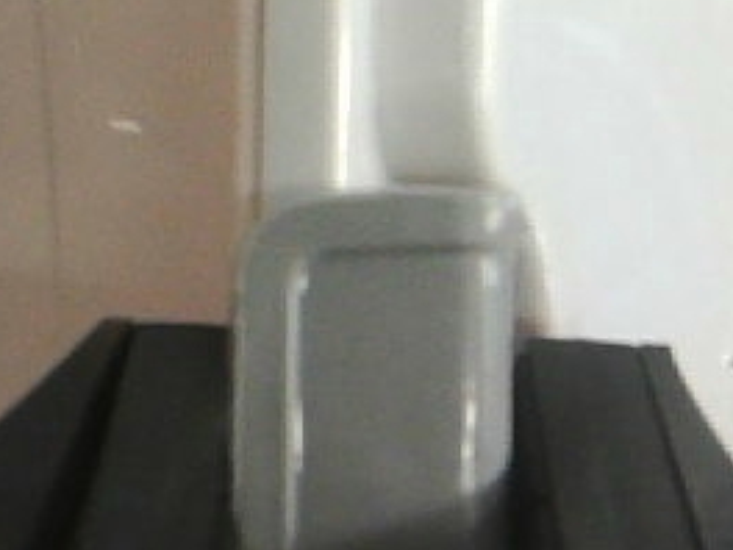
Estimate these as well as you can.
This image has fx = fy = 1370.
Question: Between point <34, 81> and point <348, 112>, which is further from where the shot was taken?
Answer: point <34, 81>

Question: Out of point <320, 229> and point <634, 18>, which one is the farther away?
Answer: point <634, 18>

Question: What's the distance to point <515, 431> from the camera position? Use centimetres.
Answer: 10.0 cm

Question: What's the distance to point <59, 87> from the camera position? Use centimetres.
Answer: 15.8 cm

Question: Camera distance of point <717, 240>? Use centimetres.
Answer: 16.5 cm

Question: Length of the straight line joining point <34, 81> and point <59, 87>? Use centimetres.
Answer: 0.5 cm

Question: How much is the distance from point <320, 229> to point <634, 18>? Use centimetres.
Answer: 6.0 cm

